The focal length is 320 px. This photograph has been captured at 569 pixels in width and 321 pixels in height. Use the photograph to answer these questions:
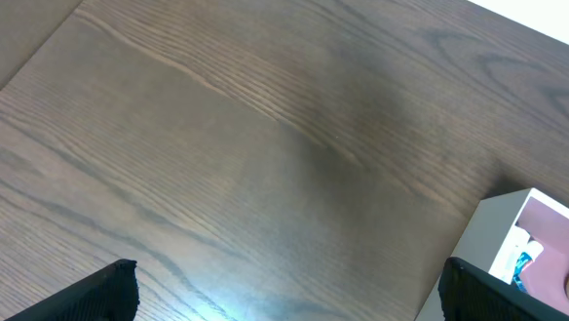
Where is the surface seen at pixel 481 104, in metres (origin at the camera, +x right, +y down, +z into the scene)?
(0.297, -0.084, 0.475)

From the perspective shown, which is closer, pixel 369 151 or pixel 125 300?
pixel 125 300

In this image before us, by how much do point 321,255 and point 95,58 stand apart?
0.435 metres

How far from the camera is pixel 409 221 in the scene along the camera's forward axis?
424 millimetres

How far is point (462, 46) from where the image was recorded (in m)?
0.502

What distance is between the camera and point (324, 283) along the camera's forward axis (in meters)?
0.398

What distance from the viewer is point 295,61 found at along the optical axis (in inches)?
18.94

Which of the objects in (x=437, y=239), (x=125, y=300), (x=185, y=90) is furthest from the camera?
(x=185, y=90)

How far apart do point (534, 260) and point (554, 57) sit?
327 millimetres

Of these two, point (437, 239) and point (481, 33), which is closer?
point (437, 239)

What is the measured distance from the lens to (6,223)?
0.402 metres

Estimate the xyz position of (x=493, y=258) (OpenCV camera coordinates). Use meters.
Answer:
(0.223, 0.104, 0.335)

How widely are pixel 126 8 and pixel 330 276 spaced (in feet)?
1.654

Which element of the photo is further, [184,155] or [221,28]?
[221,28]

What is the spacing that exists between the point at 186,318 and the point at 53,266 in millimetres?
182

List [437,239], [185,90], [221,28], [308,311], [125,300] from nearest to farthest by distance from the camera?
1. [125,300]
2. [308,311]
3. [437,239]
4. [185,90]
5. [221,28]

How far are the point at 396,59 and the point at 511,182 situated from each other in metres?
0.244

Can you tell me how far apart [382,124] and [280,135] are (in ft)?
0.490

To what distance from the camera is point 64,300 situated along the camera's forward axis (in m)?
0.070

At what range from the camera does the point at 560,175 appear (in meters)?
0.451

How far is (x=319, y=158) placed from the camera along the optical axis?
442 mm

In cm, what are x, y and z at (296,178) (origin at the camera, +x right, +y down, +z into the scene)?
(1.7, 2.4, 43.3)

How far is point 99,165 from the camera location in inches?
16.82
